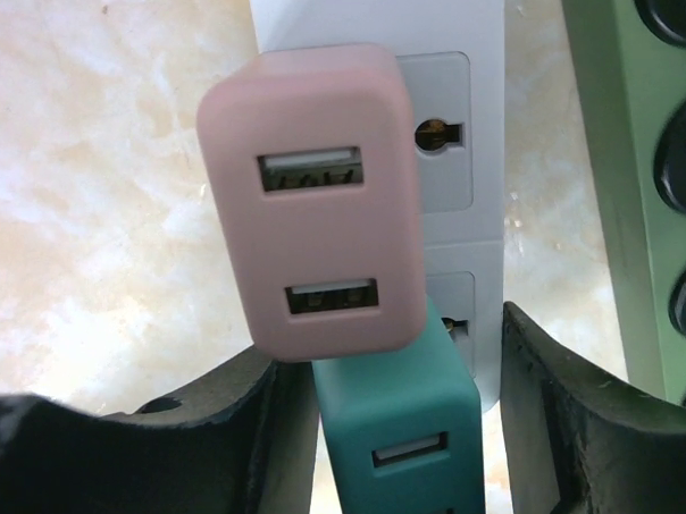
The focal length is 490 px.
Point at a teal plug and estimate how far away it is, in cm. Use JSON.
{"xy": [396, 396], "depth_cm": 8.1}
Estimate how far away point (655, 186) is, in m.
0.126
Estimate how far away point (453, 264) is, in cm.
12.2
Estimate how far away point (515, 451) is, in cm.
12.4
